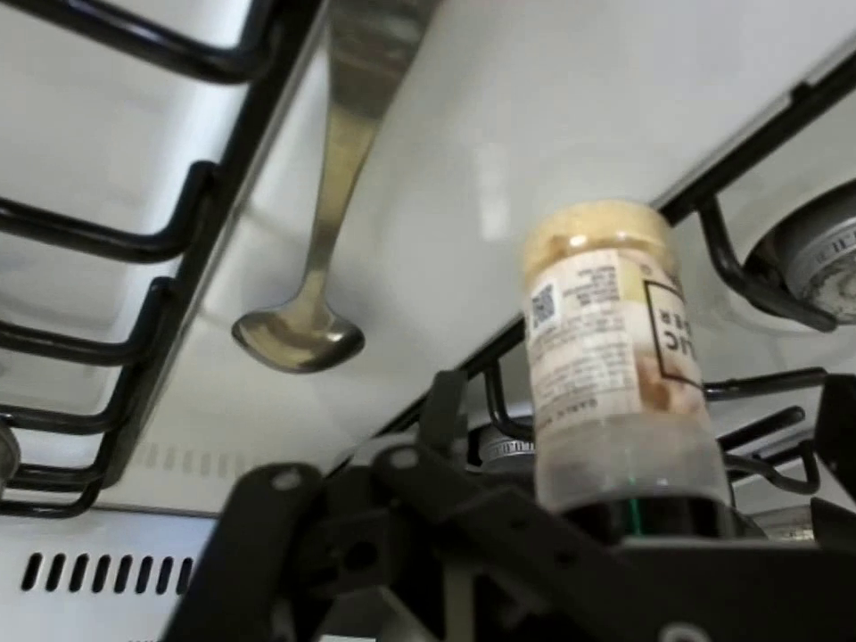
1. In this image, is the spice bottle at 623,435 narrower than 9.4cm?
Yes
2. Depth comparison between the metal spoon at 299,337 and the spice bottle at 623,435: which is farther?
The metal spoon
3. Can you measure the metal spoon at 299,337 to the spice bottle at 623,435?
11.8cm
